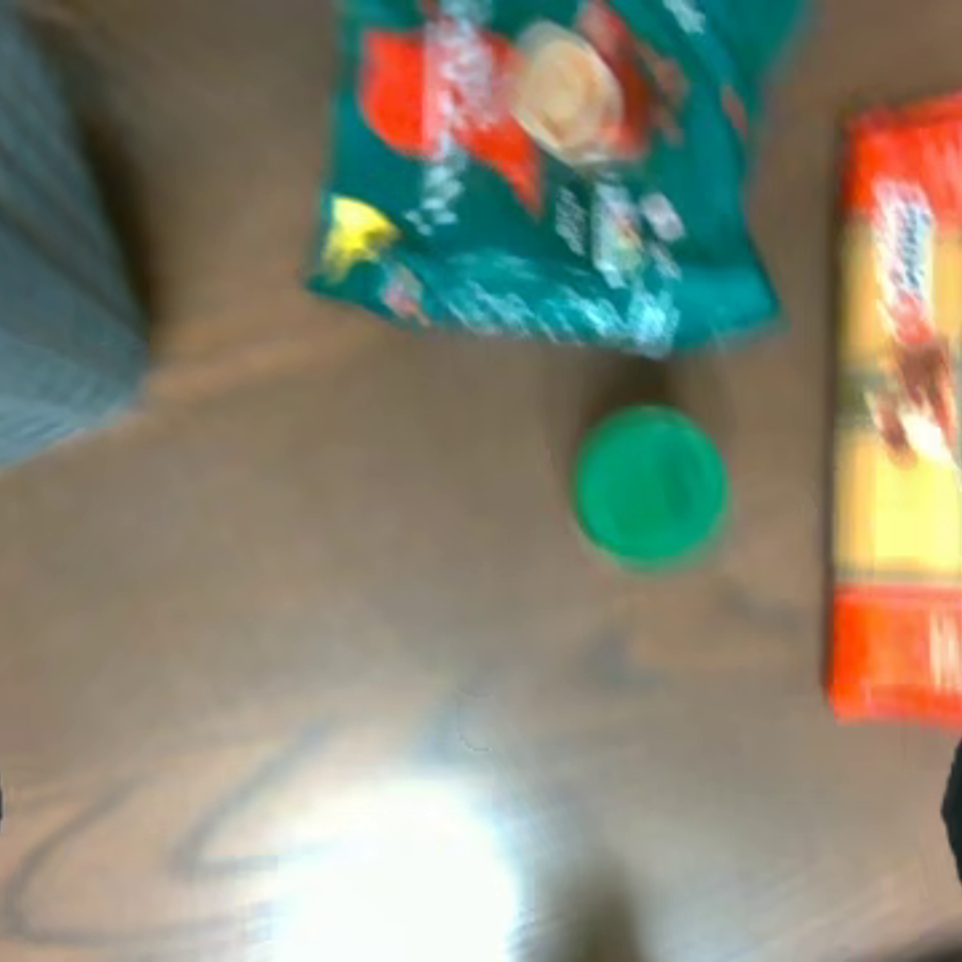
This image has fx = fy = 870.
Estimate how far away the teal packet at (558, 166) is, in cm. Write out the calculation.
Actual size ≈ 20.2 cm
Edges: (336, 151), (744, 179)
Size in pixels = √((744 - 336)² + (179 - 151)²) = 409 px
Distance = focal length · actual size / size in pixels = 870 · 20.2 / 409 = 43.0 cm
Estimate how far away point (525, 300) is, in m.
0.41
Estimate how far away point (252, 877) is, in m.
0.44
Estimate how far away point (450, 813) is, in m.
0.44
